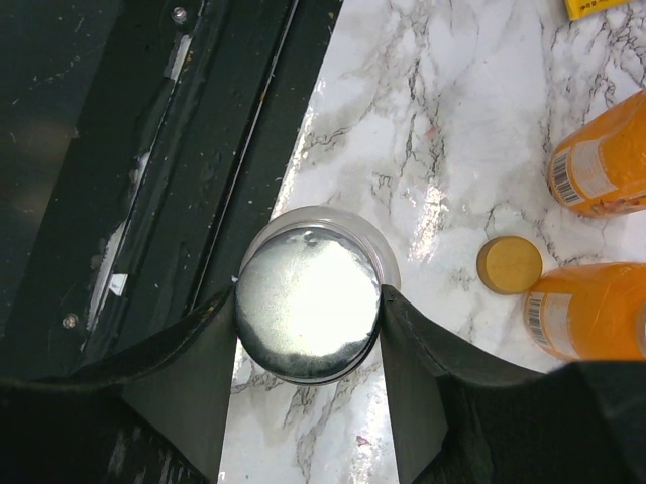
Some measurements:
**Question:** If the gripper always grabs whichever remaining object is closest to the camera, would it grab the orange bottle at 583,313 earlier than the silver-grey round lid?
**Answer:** no

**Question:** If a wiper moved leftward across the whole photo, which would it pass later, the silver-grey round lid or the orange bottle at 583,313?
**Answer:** the silver-grey round lid

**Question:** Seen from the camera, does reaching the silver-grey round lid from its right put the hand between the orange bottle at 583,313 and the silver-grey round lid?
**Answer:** yes

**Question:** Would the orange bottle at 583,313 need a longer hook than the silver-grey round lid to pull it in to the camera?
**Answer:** yes

